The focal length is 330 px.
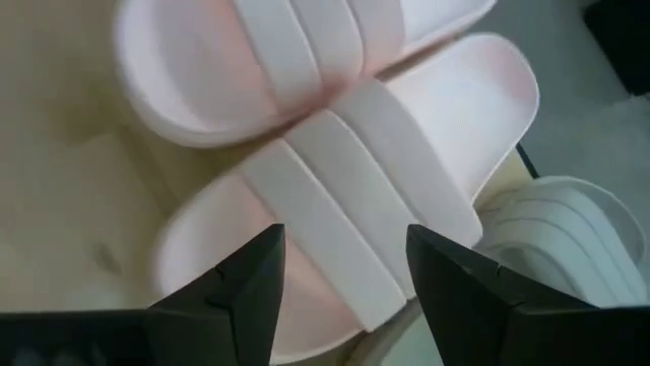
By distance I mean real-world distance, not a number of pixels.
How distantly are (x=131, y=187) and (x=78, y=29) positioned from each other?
4.22 inches

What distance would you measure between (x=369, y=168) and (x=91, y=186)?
161 millimetres

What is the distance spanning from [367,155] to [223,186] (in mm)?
73

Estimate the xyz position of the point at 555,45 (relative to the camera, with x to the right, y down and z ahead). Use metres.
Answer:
(1.380, -0.813, 1.944)

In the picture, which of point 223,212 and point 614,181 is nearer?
point 223,212

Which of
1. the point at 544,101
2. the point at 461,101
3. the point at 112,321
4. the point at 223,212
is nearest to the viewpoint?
the point at 112,321

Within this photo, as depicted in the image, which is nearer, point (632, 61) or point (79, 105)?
point (79, 105)

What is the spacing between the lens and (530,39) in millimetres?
1886

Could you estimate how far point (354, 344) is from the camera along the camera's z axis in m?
0.212

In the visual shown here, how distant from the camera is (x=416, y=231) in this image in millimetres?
98

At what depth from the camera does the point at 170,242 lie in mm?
156

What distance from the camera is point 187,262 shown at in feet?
0.523

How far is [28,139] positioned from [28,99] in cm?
2.5

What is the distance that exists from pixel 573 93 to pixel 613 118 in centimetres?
34.7

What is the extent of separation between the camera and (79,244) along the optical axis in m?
0.183

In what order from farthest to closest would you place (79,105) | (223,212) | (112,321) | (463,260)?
(79,105) → (223,212) → (463,260) → (112,321)

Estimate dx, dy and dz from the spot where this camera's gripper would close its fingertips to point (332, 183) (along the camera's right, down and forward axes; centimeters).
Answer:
(-0.6, -1.8, 4.7)

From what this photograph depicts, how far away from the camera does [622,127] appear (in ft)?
6.594

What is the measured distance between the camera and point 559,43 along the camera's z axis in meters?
1.961

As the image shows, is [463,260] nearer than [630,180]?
Yes

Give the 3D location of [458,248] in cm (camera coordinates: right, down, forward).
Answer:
(3.4, 1.7, 8.4)

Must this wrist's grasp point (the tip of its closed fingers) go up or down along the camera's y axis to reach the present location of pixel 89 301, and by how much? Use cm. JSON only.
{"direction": "down", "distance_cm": 4.7}

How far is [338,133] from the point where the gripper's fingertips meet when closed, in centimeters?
6.2

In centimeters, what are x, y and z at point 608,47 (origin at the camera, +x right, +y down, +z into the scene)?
(178.1, -83.9, 203.8)

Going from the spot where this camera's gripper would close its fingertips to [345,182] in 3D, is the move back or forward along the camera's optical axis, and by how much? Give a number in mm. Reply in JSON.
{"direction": "forward", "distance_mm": 47}

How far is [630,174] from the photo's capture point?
1.957 meters

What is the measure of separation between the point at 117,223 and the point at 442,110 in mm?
219
